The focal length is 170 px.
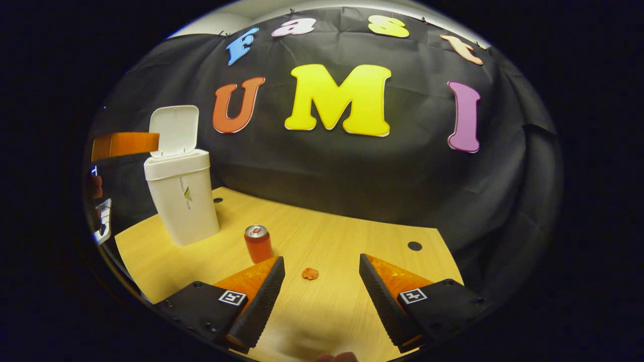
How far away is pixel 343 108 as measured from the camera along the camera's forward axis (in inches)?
18.56

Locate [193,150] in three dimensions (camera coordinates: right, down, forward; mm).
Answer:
(-496, -155, 462)

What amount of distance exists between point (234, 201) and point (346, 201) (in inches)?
20.33

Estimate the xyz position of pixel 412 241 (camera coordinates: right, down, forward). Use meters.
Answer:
(0.324, 0.228, 0.485)

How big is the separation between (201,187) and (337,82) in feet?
1.886

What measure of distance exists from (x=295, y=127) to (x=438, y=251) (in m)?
0.719

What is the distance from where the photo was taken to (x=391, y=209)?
22.70 inches

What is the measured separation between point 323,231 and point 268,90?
658 mm

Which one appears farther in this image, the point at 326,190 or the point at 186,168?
the point at 326,190

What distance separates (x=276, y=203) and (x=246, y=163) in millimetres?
248

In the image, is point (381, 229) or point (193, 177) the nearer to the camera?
point (193, 177)

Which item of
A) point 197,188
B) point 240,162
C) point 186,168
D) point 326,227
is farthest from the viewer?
point 240,162

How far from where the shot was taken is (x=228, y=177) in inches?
28.53

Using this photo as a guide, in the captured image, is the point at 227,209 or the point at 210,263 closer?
the point at 210,263

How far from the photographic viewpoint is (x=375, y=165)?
20.24 inches

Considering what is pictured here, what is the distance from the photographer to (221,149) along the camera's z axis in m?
0.665

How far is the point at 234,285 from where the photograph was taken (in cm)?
8.0

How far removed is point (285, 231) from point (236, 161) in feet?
1.407

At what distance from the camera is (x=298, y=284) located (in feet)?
1.013

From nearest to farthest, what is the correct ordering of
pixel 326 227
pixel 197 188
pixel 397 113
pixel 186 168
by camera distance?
pixel 186 168 → pixel 197 188 → pixel 397 113 → pixel 326 227

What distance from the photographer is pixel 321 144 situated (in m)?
0.533

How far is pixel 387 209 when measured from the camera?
58.2 cm

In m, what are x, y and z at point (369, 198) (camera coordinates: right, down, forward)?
(0.175, 0.052, 0.578)
